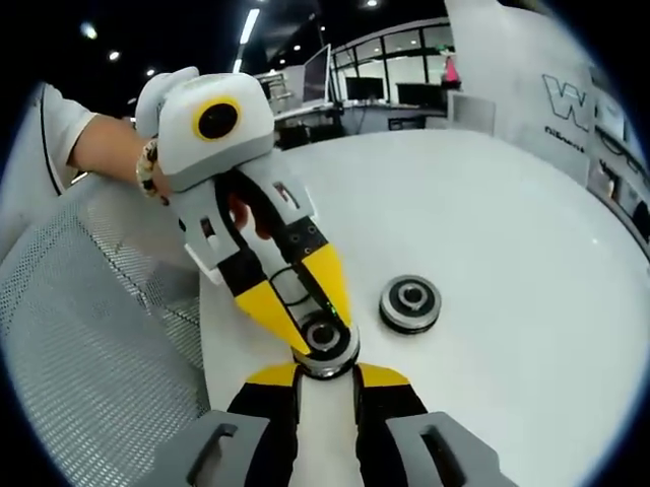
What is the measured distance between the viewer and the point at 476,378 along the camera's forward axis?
97 mm

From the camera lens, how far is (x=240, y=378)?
0.397ft

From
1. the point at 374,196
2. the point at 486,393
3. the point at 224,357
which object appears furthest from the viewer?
the point at 374,196

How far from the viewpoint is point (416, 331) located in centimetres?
12.4

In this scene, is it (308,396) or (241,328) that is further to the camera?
(241,328)

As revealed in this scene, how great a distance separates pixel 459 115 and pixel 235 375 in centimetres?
195.7

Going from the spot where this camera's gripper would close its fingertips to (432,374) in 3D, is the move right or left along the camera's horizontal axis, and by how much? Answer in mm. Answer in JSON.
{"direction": "right", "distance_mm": 61}

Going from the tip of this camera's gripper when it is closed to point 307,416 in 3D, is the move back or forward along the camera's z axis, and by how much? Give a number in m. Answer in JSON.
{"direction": "back", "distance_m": 0.024}

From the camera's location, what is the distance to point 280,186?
0.439 ft

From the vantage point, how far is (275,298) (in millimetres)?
108

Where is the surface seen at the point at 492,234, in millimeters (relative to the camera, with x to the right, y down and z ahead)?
(190, -28, 193)

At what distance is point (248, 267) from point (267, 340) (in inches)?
2.49

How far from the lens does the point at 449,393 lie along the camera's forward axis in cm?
9.7

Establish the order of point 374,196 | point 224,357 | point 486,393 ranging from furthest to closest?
1. point 374,196
2. point 224,357
3. point 486,393

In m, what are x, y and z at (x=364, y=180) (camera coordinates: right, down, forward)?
(0.058, -0.127, 0.323)

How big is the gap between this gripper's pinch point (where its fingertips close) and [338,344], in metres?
0.016

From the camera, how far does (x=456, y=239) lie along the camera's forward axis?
19.5 centimetres

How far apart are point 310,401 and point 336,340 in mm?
43

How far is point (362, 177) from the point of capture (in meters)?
0.334

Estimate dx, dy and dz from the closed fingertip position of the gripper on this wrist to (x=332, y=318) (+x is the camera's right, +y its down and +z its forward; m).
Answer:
(-0.001, -0.026, 0.002)

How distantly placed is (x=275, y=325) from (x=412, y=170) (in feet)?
1.154

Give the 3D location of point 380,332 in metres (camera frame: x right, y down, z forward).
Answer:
(0.036, 0.050, 0.137)

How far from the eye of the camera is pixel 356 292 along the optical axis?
165 millimetres

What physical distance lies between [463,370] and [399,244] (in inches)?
5.16

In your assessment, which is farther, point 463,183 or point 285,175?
point 463,183

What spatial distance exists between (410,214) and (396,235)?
0.157 ft
